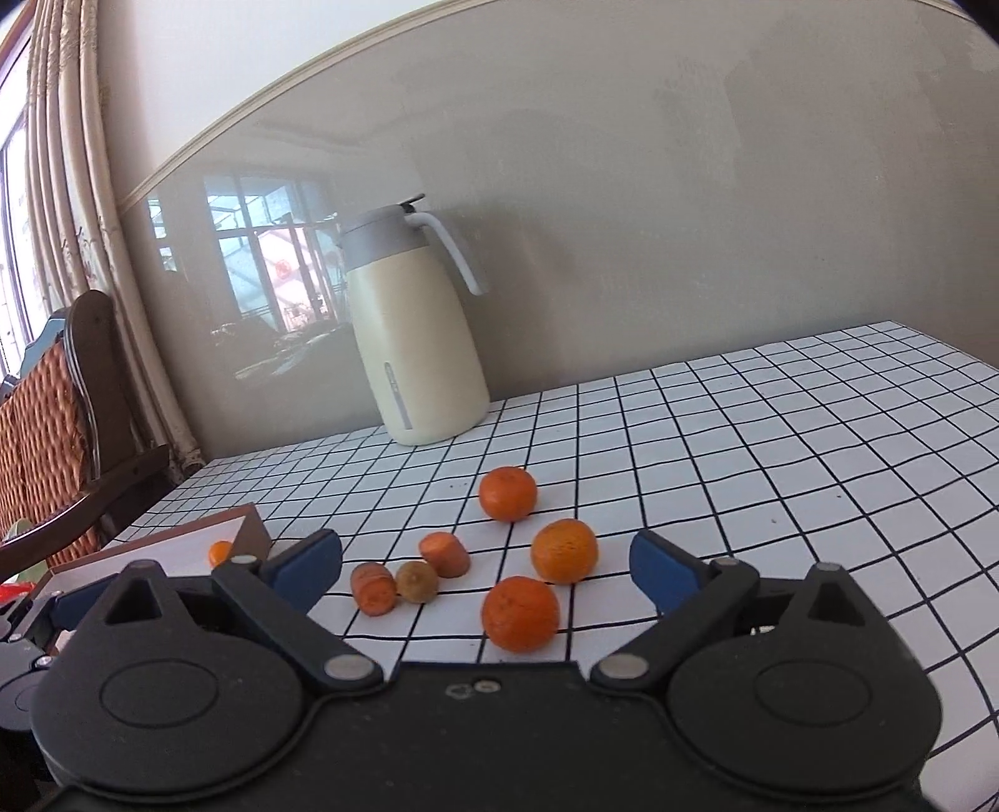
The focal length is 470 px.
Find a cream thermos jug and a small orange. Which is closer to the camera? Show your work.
Cream thermos jug: at (411, 328), depth ≈ 49.0 cm
Small orange: at (563, 548), depth ≈ 24.7 cm
Compare the depths: 24.7 < 49.0
Closer: small orange
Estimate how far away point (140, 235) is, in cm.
65.5
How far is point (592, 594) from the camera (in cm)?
24.5
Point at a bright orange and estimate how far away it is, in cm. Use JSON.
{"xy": [518, 607], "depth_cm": 21.0}
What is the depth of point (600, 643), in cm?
21.0
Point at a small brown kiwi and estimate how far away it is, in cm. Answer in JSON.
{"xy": [414, 579], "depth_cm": 27.1}
